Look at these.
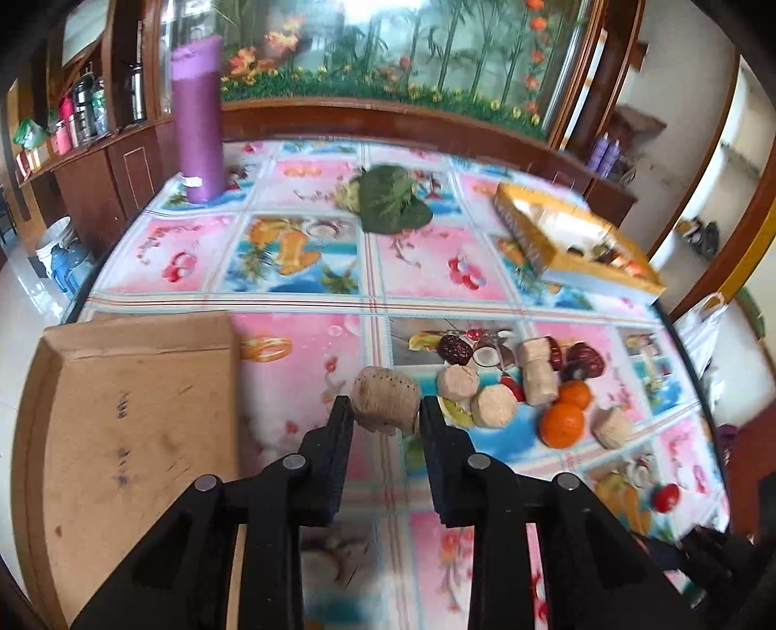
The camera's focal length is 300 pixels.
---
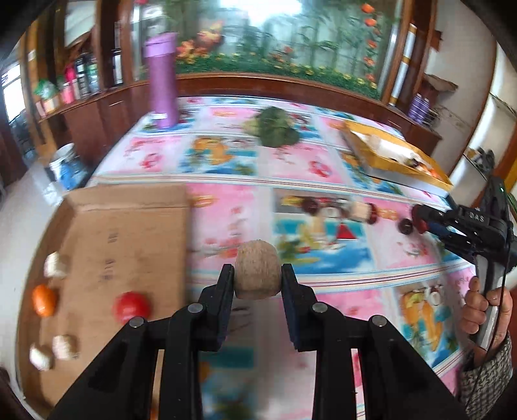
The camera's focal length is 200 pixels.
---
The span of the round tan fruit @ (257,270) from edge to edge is 2.7 cm.
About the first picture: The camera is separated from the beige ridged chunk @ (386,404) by 11.3 cm.
